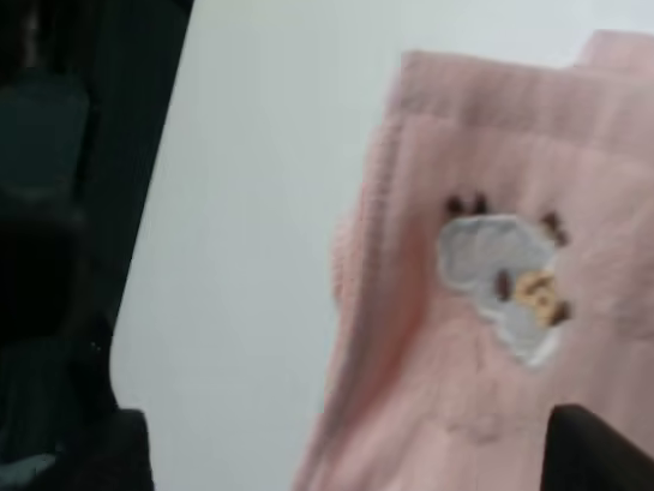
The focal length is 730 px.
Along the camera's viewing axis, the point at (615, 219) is 15.3 cm out.
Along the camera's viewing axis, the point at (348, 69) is 30.6 cm out.
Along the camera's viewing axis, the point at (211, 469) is 41.2 cm out.
